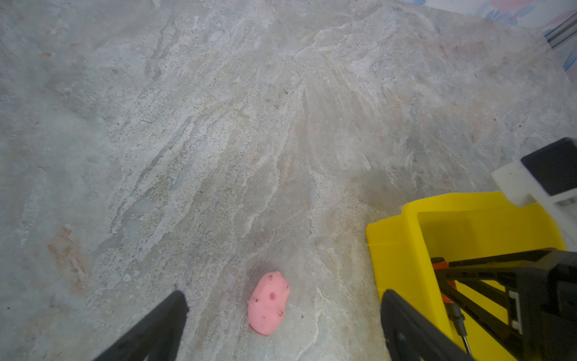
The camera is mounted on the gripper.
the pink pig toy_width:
2.9 centimetres
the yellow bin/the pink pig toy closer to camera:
The pink pig toy
